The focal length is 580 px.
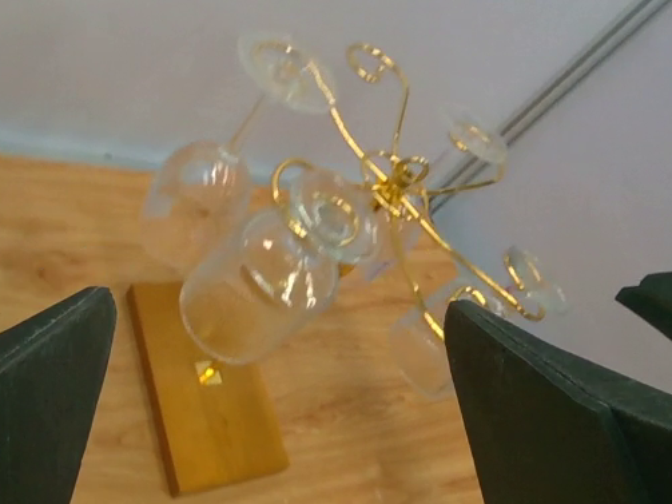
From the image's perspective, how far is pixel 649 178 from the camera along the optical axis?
0.853 m

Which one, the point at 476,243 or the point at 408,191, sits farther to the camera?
the point at 476,243

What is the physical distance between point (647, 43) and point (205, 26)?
0.640 meters

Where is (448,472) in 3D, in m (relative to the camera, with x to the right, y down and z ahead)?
(0.132, 0.265, 0.716)

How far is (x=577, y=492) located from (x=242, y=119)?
0.709 m

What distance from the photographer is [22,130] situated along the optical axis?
0.617m

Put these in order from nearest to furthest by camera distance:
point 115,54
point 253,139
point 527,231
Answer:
point 115,54 → point 253,139 → point 527,231

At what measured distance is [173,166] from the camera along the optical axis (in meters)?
0.350

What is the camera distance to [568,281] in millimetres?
934

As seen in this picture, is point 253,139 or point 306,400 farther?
point 253,139

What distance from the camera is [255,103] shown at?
0.731 meters

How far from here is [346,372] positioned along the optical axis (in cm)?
71.3

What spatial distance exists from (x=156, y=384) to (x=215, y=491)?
4.39 inches

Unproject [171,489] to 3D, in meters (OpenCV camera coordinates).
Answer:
(-0.145, 0.208, 0.497)

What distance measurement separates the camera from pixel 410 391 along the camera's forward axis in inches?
30.03

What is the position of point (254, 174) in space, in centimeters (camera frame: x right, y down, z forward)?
(-12.2, -11.5, 84.4)

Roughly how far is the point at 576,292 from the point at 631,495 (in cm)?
91.5

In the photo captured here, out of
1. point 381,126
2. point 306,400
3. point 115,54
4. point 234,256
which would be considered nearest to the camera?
point 234,256

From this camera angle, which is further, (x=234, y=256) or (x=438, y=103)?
(x=438, y=103)

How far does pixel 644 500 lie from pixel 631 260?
887mm

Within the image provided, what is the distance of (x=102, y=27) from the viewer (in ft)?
1.810

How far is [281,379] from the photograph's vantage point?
648mm

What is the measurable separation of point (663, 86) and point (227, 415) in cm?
74.2
